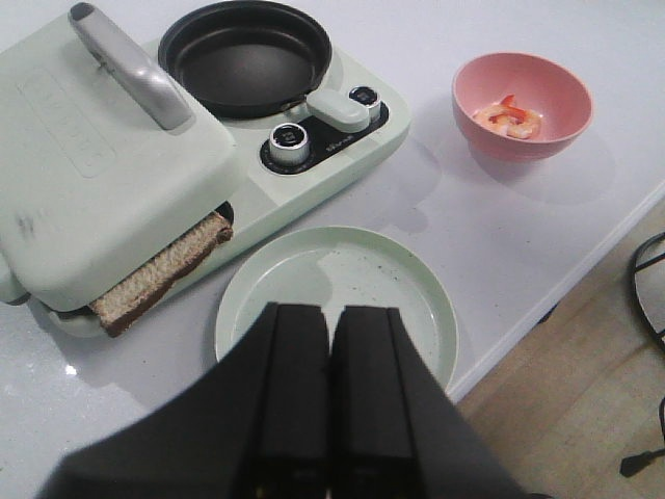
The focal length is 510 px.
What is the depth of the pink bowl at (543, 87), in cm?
51.4
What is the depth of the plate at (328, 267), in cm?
41.1
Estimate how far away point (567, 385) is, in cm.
117.3
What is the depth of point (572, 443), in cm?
110.1
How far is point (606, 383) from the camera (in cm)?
117.9
